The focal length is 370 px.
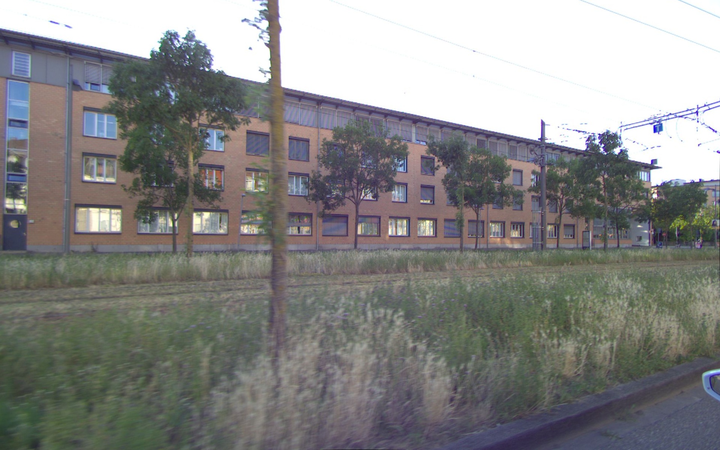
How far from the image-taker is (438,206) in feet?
138

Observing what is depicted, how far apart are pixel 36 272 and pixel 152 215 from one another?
15784mm

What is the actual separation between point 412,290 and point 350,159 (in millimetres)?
20011

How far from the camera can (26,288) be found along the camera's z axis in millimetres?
7808

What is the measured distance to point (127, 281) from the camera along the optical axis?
9032mm

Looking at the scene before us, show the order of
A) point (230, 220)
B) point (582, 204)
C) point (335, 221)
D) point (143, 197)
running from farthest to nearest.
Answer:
point (582, 204) > point (335, 221) > point (230, 220) > point (143, 197)

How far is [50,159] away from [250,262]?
74.8 feet

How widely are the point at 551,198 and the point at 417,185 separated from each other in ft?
53.6

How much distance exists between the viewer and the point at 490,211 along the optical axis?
46300mm

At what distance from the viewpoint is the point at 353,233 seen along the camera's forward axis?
3671 cm

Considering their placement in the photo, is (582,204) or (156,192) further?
(582,204)

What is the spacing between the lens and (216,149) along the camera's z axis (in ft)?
100.0

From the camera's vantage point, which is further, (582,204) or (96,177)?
(582,204)

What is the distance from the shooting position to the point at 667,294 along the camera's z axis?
6.07m

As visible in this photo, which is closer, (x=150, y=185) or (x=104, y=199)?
(x=150, y=185)

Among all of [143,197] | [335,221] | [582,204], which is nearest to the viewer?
[143,197]

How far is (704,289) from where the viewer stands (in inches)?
244

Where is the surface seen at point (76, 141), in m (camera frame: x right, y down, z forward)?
(-20.10, -5.84, 25.95)

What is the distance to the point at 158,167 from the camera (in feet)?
67.7

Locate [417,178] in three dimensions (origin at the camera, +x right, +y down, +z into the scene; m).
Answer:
(6.05, -5.25, 40.69)

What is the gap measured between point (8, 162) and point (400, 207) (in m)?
31.8

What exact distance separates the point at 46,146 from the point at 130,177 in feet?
16.9

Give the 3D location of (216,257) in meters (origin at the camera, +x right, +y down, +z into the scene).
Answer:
(-4.68, 0.90, 11.83)
